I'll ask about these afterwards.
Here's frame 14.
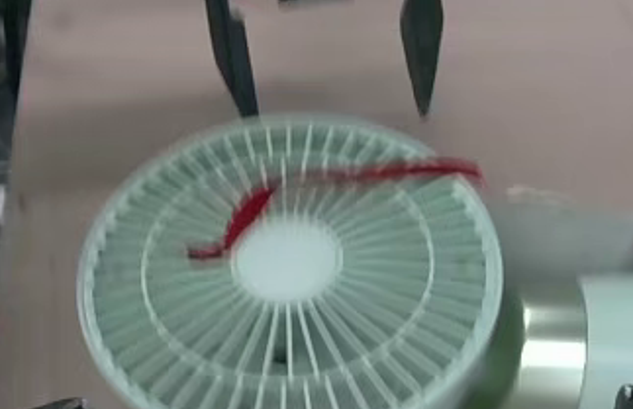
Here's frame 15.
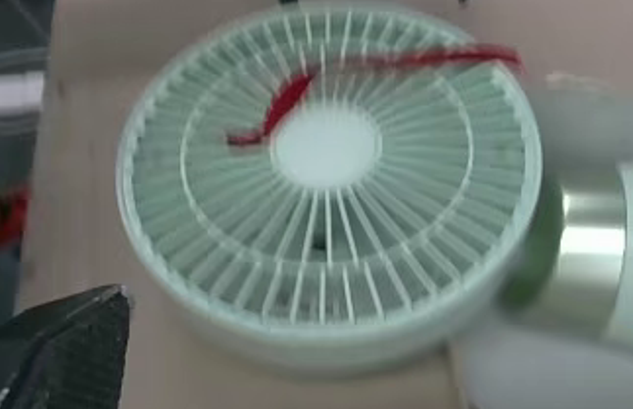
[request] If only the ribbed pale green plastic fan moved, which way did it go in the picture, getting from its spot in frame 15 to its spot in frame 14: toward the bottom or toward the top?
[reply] Toward the bottom
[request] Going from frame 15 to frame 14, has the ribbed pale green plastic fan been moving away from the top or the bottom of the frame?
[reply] The top
